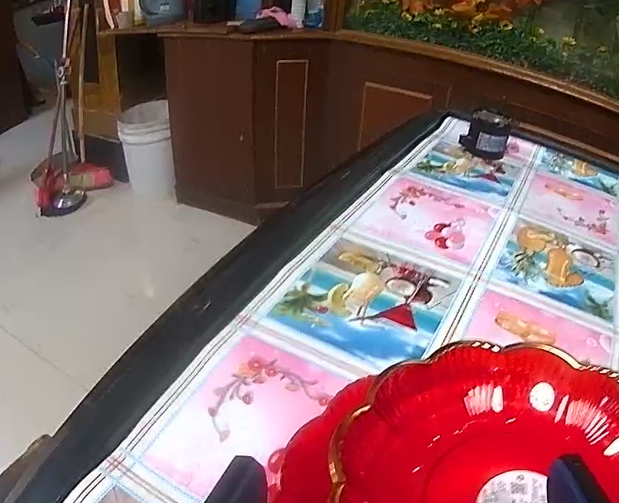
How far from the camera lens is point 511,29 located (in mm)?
1222

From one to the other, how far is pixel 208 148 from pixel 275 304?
57.75 inches

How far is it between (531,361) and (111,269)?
65.08 inches

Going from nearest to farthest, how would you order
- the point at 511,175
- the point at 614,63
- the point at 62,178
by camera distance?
the point at 511,175 → the point at 614,63 → the point at 62,178

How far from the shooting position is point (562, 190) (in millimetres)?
568

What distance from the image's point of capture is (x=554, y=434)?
0.180 meters

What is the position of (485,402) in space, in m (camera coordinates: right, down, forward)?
(0.078, 0.067, 0.193)

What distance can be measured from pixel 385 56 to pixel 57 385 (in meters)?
1.380

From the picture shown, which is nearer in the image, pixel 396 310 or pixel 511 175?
pixel 396 310

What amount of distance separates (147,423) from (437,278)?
0.878 feet

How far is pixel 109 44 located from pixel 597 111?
188.4 cm

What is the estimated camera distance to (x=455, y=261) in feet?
1.411

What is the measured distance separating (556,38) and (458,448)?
1395mm

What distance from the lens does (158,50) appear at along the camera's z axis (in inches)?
76.78

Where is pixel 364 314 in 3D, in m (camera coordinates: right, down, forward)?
(0.044, 0.050, 0.372)

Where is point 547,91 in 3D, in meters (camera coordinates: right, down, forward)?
(0.652, -0.491, 1.192)

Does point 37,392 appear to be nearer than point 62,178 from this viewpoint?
Yes

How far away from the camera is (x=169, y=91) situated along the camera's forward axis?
1.688 m

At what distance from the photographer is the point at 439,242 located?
45.3 cm

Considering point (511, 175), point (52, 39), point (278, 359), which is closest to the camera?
point (278, 359)

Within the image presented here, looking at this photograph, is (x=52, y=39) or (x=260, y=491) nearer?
(x=260, y=491)

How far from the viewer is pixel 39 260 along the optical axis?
1.698 m

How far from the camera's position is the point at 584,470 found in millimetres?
86
